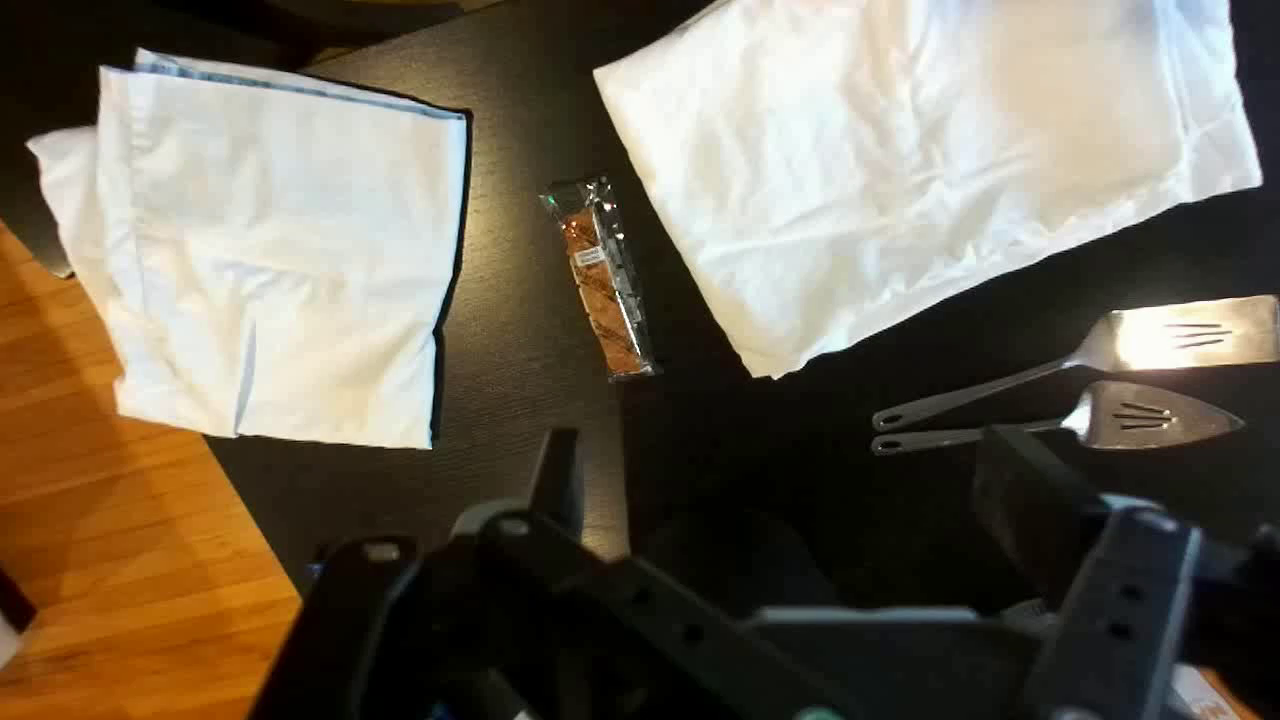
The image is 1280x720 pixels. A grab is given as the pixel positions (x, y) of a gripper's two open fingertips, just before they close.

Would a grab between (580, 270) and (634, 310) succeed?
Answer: No

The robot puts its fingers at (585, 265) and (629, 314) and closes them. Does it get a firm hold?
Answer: No

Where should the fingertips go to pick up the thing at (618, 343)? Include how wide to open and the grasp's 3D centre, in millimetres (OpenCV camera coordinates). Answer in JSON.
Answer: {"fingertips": [[575, 309], [646, 284]], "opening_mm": 59, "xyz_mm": [-26, -53, 561]}

